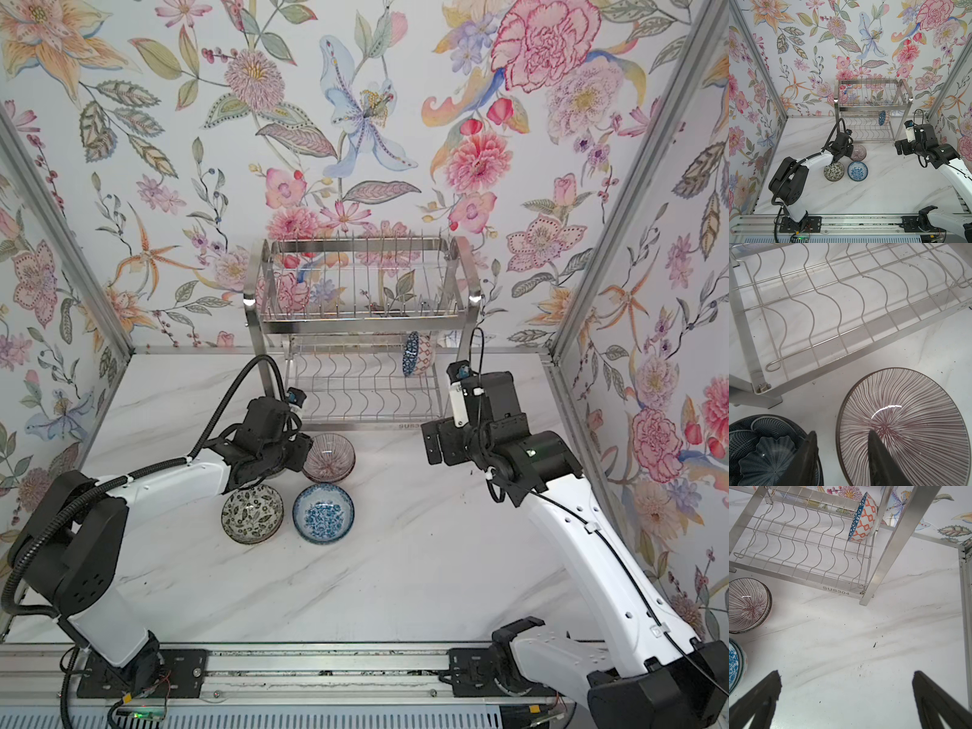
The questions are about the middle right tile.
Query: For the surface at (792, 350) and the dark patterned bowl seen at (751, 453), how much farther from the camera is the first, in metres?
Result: 0.055
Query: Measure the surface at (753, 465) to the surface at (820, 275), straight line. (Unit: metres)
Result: 0.279
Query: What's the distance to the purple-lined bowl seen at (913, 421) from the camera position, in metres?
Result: 0.169
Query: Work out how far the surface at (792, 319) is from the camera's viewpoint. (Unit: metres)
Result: 0.214
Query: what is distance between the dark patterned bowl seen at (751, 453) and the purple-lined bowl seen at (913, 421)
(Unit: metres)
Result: 0.187
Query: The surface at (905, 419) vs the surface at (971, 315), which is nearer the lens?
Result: surface at (905, 419)
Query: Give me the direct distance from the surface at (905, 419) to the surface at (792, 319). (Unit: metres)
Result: 0.212
